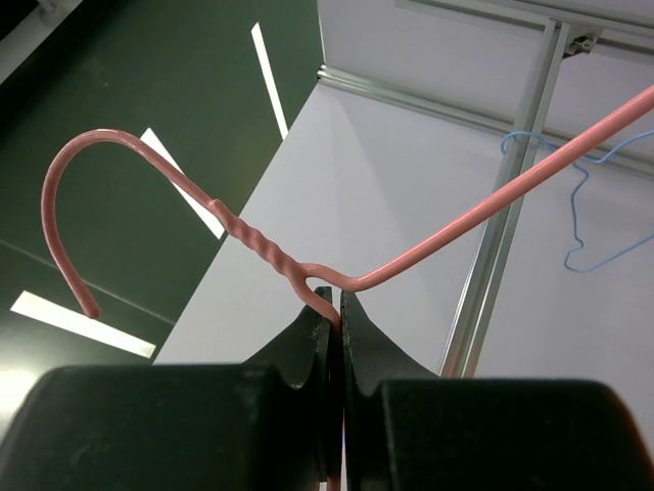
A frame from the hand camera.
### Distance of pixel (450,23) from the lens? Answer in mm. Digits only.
709

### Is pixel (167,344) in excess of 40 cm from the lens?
yes

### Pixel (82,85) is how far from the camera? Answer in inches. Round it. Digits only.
55

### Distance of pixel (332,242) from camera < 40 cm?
no

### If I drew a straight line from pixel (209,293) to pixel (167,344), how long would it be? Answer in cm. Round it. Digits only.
12

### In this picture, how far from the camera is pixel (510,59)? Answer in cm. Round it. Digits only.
72

